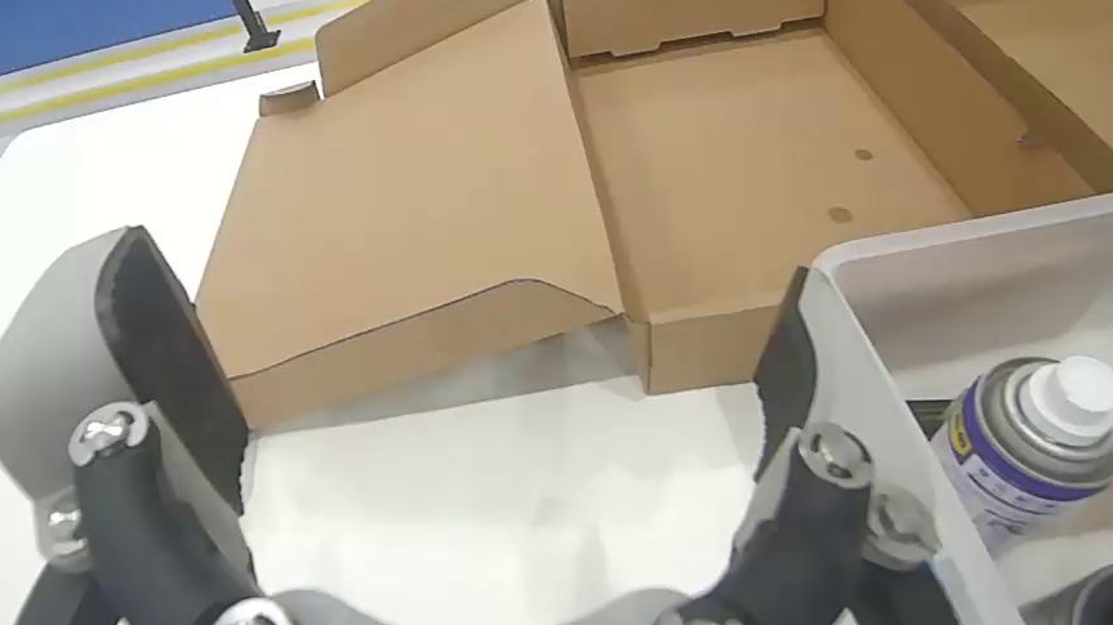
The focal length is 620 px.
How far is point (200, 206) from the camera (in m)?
0.480
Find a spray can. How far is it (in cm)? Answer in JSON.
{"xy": [1028, 450], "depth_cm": 17.3}
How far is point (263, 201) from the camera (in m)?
0.455
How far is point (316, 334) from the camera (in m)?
0.339
